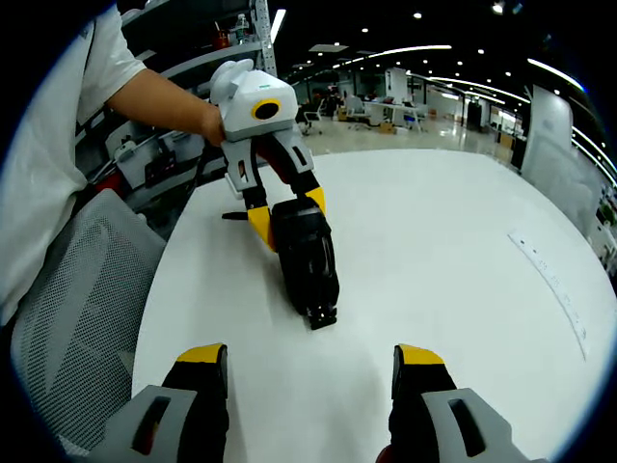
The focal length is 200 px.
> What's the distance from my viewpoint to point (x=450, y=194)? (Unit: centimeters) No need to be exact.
34 cm
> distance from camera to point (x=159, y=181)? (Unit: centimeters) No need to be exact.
97 cm
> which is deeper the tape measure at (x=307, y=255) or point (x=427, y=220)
point (x=427, y=220)
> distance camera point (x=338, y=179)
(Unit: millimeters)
426 mm
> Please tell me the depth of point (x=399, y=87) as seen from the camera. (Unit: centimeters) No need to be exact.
385 cm
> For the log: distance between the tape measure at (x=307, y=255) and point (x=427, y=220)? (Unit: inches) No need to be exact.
9 in
